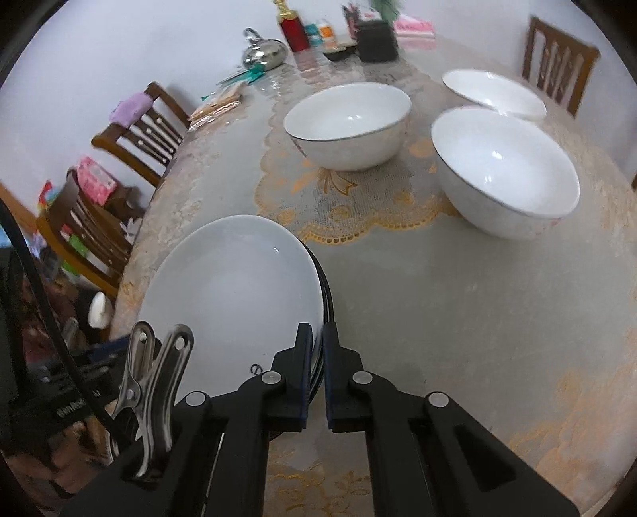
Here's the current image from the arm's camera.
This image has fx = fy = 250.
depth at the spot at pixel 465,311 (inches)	5.9
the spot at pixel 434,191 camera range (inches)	7.9
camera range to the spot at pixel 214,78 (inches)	31.3
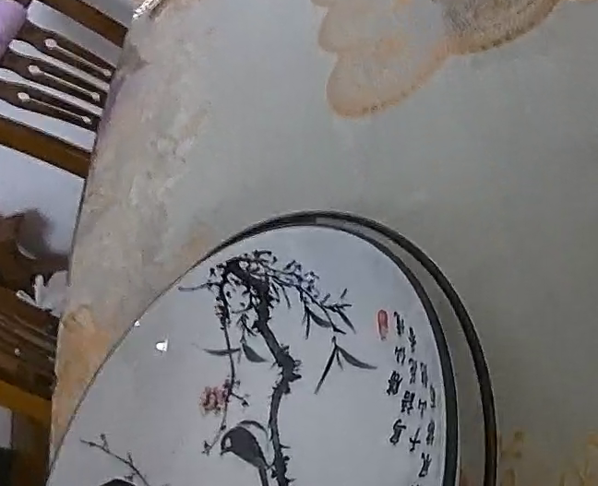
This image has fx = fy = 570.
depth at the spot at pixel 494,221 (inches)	7.3
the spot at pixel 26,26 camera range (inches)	39.1
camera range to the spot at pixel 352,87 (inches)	11.0
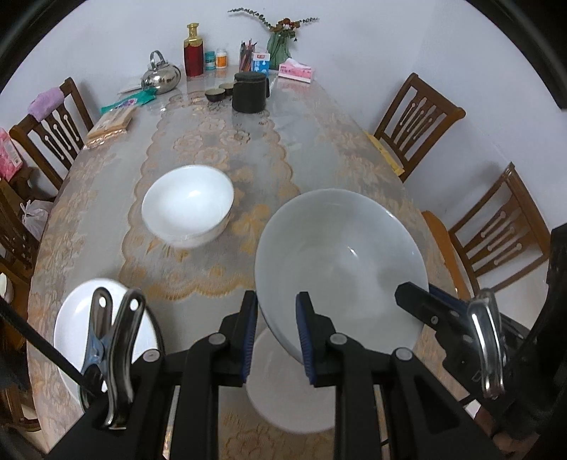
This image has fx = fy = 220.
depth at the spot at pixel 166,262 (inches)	10.9
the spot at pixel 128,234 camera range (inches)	11.4
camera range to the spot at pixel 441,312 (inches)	3.8
